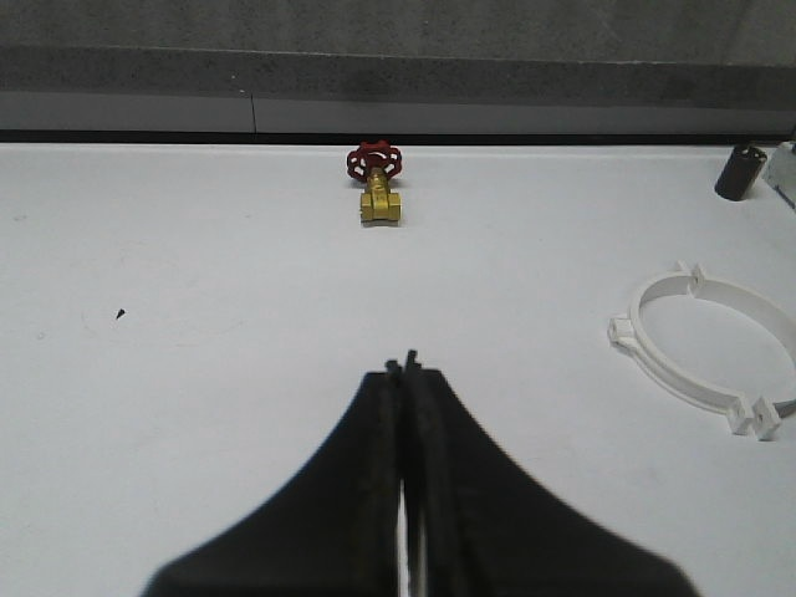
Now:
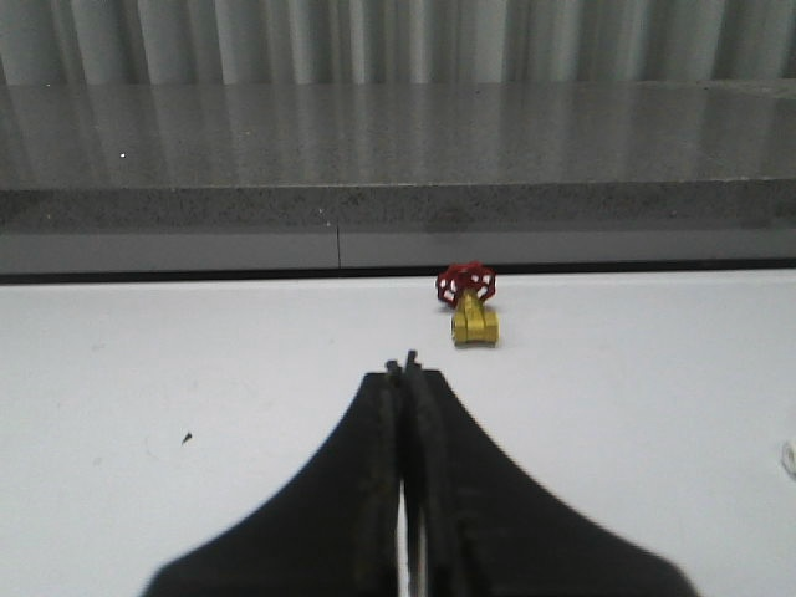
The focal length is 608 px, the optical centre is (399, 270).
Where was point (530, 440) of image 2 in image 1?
[417, 314]
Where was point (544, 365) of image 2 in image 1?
[437, 242]
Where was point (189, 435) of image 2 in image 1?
[122, 311]
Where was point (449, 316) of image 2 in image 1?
[357, 193]
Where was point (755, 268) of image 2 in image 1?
[636, 142]
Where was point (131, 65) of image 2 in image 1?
out of view
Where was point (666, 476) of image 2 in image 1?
[518, 344]
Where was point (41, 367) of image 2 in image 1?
out of view
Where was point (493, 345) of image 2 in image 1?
[395, 223]
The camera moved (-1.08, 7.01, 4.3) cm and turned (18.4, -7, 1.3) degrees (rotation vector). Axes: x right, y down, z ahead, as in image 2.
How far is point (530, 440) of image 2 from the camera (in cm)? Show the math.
In image 1: (417, 314)
Lens distortion: small
Without the rotation = (417, 314) rotated by (-18.4, 7, -1.3) degrees = (501, 523)
Disparity in y = 523 - 440 = 83 px
Pixels from centre = 523 - 270 = 253 px
Depth = (focal length * move down - pixels from centre * move ahead) / disparity = (608 * 7.01 - 253 * 4.3) / 83 = (4262.08 - 1087.9) / 83 = 3174.18 / 83 = 38.2 cm
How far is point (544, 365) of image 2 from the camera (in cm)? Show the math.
In image 1: (437, 242)
Lens distortion: small
Without the rotation = (437, 242) rotated by (-18.4, 7, -1.3) degrees = (518, 441)
Disparity in y = 441 - 365 = 76 px
Pixels from centre = 441 - 270 = 171 px
Depth = (focal length * move down - pixels from centre * move ahead) / disparity = (608 * 7.01 - 171 * 4.3) / 76 = (4262.08 - 735.3) / 76 = 3526.78 / 76 = 46.4 cm
